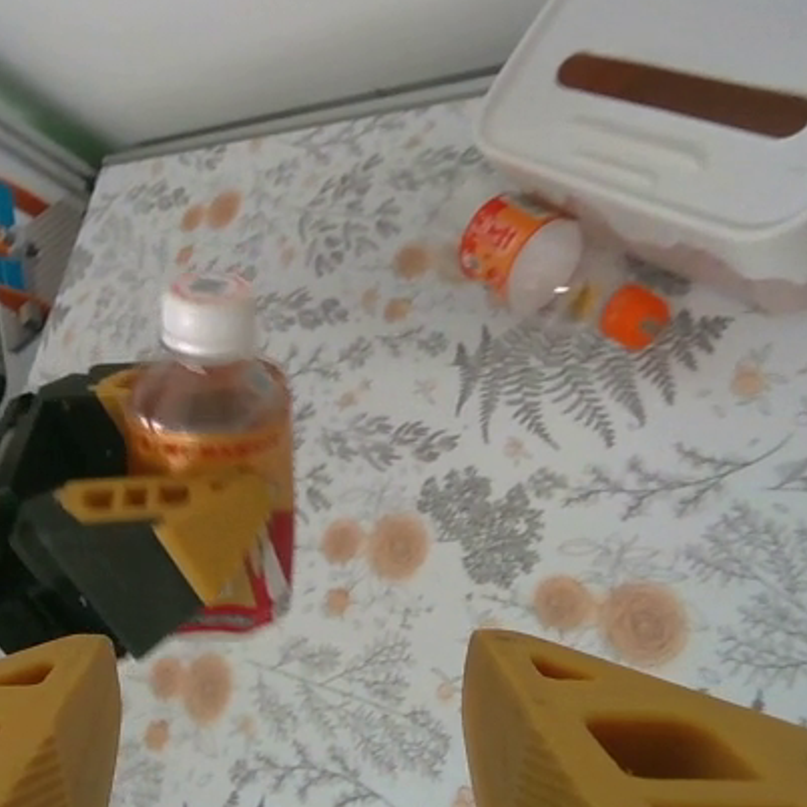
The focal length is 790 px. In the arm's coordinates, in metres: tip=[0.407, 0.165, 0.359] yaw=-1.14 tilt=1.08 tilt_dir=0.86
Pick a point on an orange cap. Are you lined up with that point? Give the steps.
Orange cap: at (633, 316)
Going straight down, the gripper lands at: (786, 752)
Offset right in the picture ≈ -0.010 m
Offset up in the picture ≈ 0.197 m
Picture right, in the arm's axes = (cos(yaw), sin(yaw)) = (cos(-1.14), sin(-1.14)) = (0.418, -0.909)
Picture up, in the arm's axes = (-sin(yaw), cos(yaw)) = (0.909, 0.418)
Move = offset right · picture right + offset up · picture up = -0.010 · (0.418, -0.909) + 0.197 · (0.909, 0.418) = (0.175, 0.091) m
New position = tip + move = (0.407, 0.165) + (0.175, 0.091) = (0.582, 0.256) m
Distance to move = √(0.175² + 0.091²) = 0.197 m
Lined up (within 0.02 m)? 0.197 ≥ 0.02, so no
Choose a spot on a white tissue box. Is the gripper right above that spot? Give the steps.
White tissue box: at (687, 127)
Going straight down, the gripper lands at: (786, 752)
Offset right in the picture ≈ 0.042 m (as if seen from straight overhead; perspective puts the point's pixel left of the landing spot)
Offset up in the picture ≈ 0.258 m
Picture right, in the arm's axes = (cos(yaw), sin(yaw)) = (cos(-1.14), sin(-1.14)) = (0.418, -0.909)
Picture up, in the arm's axes = (-sin(yaw), cos(yaw)) = (0.909, 0.418)
Move = offset right · picture right + offset up · picture up = 0.042 · (0.418, -0.909) + 0.258 · (0.909, 0.418) = (0.252, 0.070) m
New position = tip + move = (0.407, 0.165) + (0.252, 0.070) = (0.659, 0.235) m
Distance to move = √(0.252² + 0.070²) = 0.262 m
Lined up (within 0.02 m)? 0.262 ≥ 0.02, so no
